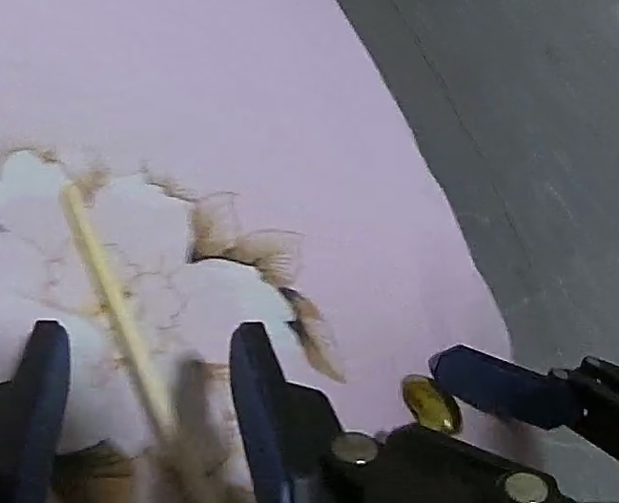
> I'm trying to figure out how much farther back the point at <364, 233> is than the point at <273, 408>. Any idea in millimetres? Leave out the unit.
135
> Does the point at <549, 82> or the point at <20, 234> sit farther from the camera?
point at <549, 82>
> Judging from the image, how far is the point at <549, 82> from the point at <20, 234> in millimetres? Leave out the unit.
660
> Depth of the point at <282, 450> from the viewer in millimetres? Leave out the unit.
84
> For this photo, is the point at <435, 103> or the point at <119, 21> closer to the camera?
point at <119, 21>
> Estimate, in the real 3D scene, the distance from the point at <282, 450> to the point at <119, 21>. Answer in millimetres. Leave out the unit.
167
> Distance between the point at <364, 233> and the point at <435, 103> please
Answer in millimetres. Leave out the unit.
591
